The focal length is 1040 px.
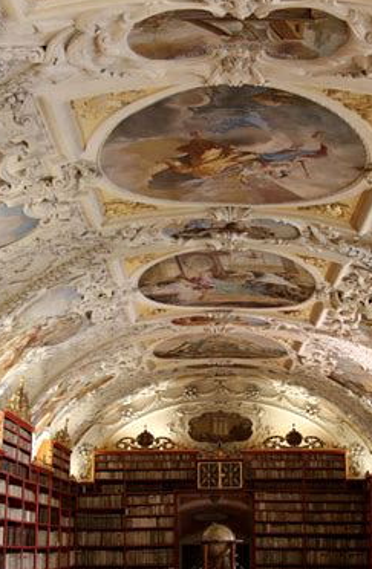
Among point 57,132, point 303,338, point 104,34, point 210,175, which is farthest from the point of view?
point 303,338

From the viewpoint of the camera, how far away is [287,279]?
17.0 m

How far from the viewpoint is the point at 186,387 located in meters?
27.8

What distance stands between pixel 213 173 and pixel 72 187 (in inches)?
66.2

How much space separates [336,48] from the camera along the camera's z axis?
9.04 metres

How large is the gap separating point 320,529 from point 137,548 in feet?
16.1

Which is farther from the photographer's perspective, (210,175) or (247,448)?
(247,448)

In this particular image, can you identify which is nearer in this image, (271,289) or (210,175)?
(210,175)

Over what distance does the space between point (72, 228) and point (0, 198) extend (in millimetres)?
2029

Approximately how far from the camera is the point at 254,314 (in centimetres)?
1952

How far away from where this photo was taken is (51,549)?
23.6m

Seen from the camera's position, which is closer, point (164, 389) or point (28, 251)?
point (28, 251)

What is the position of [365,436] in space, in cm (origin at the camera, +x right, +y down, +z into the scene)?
(467, 397, 2675)

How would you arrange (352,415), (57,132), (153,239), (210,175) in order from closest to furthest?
(57,132)
(210,175)
(153,239)
(352,415)

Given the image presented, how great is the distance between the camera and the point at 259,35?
29.6 ft

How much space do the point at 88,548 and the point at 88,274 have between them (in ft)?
45.8

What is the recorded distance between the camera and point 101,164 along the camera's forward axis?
11.7m

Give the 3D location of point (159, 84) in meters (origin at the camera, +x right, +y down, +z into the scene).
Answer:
(-0.24, -1.87, 9.78)

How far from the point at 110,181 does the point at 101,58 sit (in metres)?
3.25

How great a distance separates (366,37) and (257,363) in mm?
16573

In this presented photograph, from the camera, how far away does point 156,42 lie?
906 centimetres

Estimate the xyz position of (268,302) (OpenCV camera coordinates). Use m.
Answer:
(1.49, 0.32, 18.65)

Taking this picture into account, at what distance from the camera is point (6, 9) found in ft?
26.3
